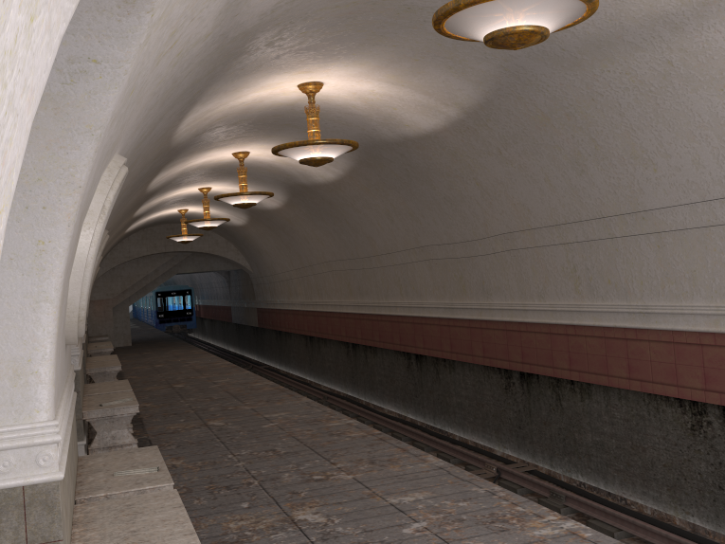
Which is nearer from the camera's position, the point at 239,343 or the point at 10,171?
the point at 10,171

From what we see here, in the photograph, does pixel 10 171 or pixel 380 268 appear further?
pixel 380 268

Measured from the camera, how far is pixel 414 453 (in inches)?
322

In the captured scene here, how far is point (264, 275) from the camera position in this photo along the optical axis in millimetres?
27132

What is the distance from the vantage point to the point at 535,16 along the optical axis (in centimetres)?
479

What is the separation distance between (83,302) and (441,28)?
2.69 meters

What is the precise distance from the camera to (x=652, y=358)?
28.3 feet

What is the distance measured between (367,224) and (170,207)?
26.5 feet

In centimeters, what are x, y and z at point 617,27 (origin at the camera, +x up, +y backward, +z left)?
(196, -662, -205)

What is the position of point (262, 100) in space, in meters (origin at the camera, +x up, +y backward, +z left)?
(2.07, -10.14, 1.21)

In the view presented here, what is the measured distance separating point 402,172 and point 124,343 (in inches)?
780

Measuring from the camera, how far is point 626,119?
7.65m

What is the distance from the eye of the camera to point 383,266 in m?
16.0

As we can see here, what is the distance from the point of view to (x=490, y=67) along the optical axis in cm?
824

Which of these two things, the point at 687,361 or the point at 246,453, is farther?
the point at 246,453

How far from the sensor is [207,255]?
30779 millimetres

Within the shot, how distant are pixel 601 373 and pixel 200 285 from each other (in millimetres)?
35854

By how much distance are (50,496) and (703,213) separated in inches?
237

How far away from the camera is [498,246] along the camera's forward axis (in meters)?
11.5

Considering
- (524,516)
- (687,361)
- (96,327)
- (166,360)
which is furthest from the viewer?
(96,327)

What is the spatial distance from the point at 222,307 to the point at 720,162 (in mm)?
32100

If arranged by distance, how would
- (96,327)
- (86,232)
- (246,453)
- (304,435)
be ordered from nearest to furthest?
(86,232) < (246,453) < (304,435) < (96,327)

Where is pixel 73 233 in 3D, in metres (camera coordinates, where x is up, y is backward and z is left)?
(0.17, -3.76, 1.28)
